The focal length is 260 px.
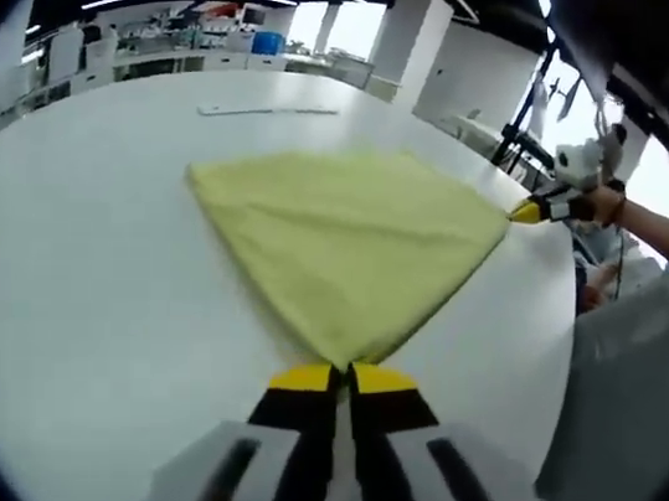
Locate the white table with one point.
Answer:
(81,285)

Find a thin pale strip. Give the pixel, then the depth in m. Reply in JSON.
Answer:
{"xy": [267, 110], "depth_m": 0.418}

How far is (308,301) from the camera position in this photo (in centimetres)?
15.3

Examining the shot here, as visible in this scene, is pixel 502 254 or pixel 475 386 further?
pixel 502 254

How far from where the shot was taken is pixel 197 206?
0.193 meters

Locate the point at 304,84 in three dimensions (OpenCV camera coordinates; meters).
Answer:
(-0.099, -0.539, 0.729)

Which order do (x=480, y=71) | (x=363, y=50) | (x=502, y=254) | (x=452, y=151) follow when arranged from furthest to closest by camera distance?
(x=363, y=50) > (x=480, y=71) > (x=452, y=151) > (x=502, y=254)

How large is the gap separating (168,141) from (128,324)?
0.252 m

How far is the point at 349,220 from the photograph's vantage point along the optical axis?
0.220m

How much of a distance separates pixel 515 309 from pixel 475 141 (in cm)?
249.2

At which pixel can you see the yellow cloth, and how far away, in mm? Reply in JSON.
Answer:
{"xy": [348, 251], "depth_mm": 195}

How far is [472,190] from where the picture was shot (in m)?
0.385

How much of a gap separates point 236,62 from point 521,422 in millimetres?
2622

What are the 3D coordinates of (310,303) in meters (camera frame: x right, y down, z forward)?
(-0.014, 0.031, 0.152)

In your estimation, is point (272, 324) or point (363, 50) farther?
point (363, 50)

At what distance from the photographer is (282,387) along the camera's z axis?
0.088 m

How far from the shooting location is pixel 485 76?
343.7 centimetres

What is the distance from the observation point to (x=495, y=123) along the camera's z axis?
3694mm

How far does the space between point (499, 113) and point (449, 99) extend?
1.029 metres

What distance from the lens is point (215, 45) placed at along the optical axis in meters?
3.698
